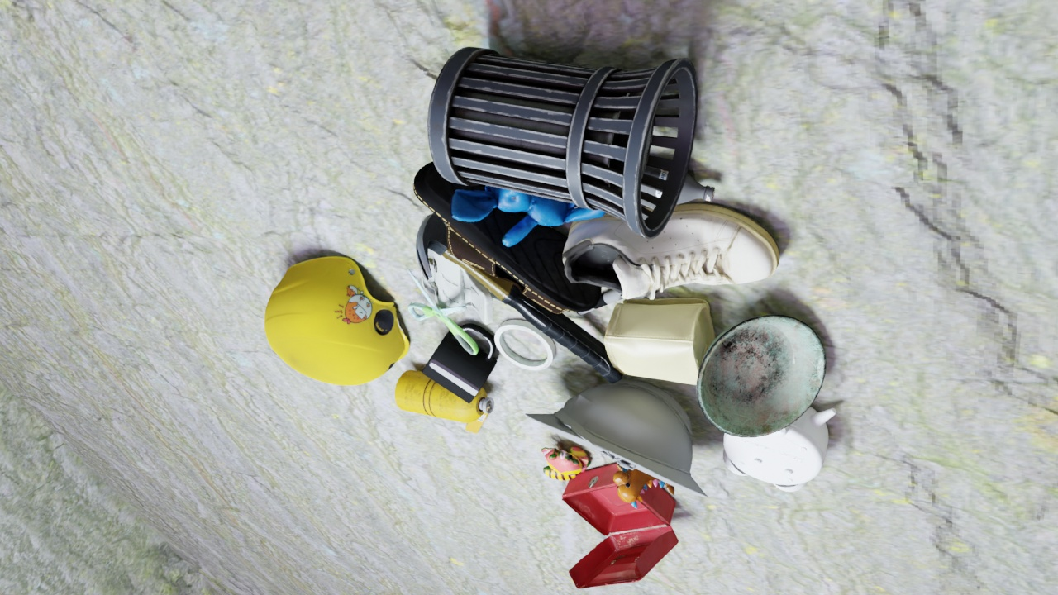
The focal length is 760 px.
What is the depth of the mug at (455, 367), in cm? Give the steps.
Edges: (484, 327), (444, 387)
True span across the view ≈ 11.0 cm
Apparent span = √((484 − 444)² + (387 − 327)²) = 72 px
Depth = focal length × true span / apparent span = 760 × 11.0 / 72 = 116.1 cm
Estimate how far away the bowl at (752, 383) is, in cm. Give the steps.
Edges: (698, 375), (824, 375)
True span across the view ≈ 14.8 cm
Apparent span = 824 − 698 = 126 px
Depth = focal length × true span / apparent span = 760 × 14.8 / 126 = 89.3 cm
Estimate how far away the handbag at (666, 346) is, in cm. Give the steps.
Edges: (603, 338), (714, 338)
True span across the view ≈ 13.8 cm
Apparent span = 714 − 603 = 111 px
Depth = focal length × true span / apparent span = 760 × 13.8 / 111 = 94.5 cm
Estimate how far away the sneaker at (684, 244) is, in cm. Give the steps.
Edges: (564, 269), (772, 236)
True span across the view ≈ 23.1 cm
Apparent span = √((772 − 564)² + (269 − 236)²) = 211 px
Depth = focal length × true span / apparent span = 760 × 23.1 / 211 = 83.2 cm
